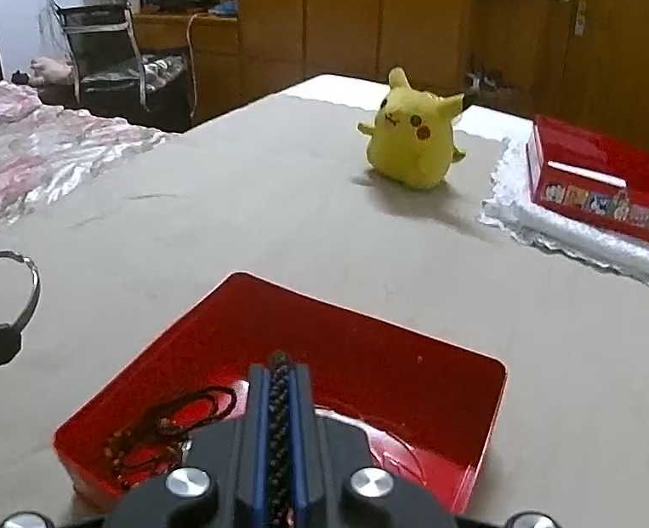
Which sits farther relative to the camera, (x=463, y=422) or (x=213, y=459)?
(x=463, y=422)

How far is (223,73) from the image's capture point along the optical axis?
2550 millimetres

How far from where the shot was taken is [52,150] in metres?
1.601

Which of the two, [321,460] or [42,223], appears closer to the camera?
[321,460]

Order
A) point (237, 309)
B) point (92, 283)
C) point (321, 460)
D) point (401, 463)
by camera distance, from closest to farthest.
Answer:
point (321, 460) → point (401, 463) → point (237, 309) → point (92, 283)

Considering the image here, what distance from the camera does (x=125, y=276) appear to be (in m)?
0.544

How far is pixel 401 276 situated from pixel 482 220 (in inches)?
7.53

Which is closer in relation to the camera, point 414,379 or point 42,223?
point 414,379

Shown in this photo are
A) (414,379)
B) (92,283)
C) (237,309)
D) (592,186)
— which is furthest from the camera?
(592,186)

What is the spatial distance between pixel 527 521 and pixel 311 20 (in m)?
2.404

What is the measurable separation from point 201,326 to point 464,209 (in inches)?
17.08

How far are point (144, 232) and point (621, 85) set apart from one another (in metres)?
2.490

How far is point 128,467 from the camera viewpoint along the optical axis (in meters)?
0.352

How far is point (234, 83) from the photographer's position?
2547 millimetres

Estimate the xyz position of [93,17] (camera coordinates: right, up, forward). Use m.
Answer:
(-1.056, 1.155, 2.070)

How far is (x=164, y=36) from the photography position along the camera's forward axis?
252.0cm

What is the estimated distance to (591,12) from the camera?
209.5 cm

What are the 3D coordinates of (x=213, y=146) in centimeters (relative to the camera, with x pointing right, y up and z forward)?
(-18.4, 19.8, 84.7)

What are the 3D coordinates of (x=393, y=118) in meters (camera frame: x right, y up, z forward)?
(0.096, 0.197, 0.690)

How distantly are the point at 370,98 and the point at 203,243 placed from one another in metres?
0.668

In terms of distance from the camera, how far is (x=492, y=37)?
6.881ft

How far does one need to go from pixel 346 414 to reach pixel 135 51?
2.251 metres

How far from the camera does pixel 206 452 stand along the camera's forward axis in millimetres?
92
